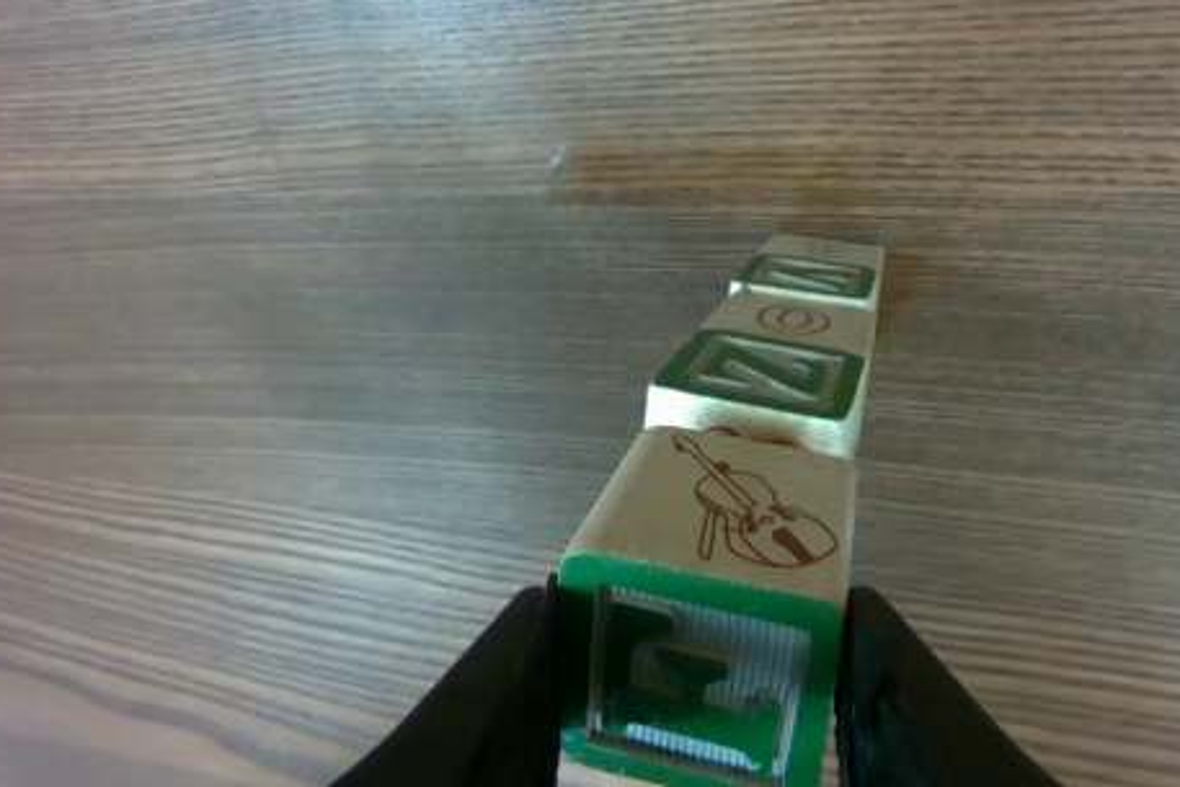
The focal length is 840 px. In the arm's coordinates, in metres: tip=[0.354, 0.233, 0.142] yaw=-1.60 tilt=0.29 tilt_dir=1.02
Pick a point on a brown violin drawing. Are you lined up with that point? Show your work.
Brown violin drawing: pixel (775, 537)
Going straight down, the gripper lands at: (700, 627)
Error right in the image ≈ 0.008 m
Error up in the image ≈ 0.010 m
Image right, in the arm's axes = (cos(yaw), sin(yaw)) = (cos(-1.60), sin(-1.60)) = (-0.029, -1.000)
Image up, in the arm's axes = (-sin(yaw), cos(yaw)) = (1.000, -0.029)
Move = error right * image right + error up * image up = 0.008 * (-0.029, -1.000) + 0.010 * (1.000, -0.029) = (0.010, -0.008) m
New position = tip + move = (0.354, 0.233) + (0.010, -0.008) = (0.364, 0.225) m
Length of the move = sqrt(0.010^2 + (-0.008)^2) = 0.013 m
Lined up (within 0.02 m)? 0.013 < 0.02, so yes
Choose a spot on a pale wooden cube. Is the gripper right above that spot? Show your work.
Pale wooden cube: pixel (765, 378)
Going straight down, the gripper lands at: (700, 627)
Error right in the image ≈ -0.001 m
Error up in the image ≈ 0.014 m
Image right, in the arm's axes = (cos(yaw), sin(yaw)) = (cos(-1.60), sin(-1.60)) = (-0.029, -1.000)
Image up, in the arm's axes = (-sin(yaw), cos(yaw)) = (1.000, -0.029)
Move = error right * image right + error up * image up = -0.001 * (-0.029, -1.000) + 0.014 * (1.000, -0.029) = (0.014, 0.001) m
New position = tip + move = (0.354, 0.233) + (0.014, 0.001) = (0.368, 0.234) m
Length of the move = sqrt(0.014^2 + 0.001^2) = 0.014 m
Lined up (within 0.02 m)? 0.014 < 0.02, so yes
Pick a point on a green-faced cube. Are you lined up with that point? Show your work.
Green-faced cube: pixel (713, 543)
Going straight down, the gripper lands at: (700, 627)
Error right in the image ≈ 0.002 m
Error up in the image ≈ 0.011 m
Image right, in the arm's axes = (cos(yaw), sin(yaw)) = (cos(-1.60), sin(-1.60)) = (-0.029, -1.000)
Image up, in the arm's axes = (-sin(yaw), cos(yaw)) = (1.000, -0.029)
Move = error right * image right + error up * image up = 0.002 * (-0.029, -1.000) + 0.011 * (1.000, -0.029) = (0.011, -0.002) m
New position = tip + move = (0.354, 0.233) + (0.011, -0.002) = (0.365, 0.231) m
Length of the move = sqrt(0.011^2 + (-0.002)^2) = 0.011 m
Lined up (within 0.02 m)? 0.011 < 0.02, so yes
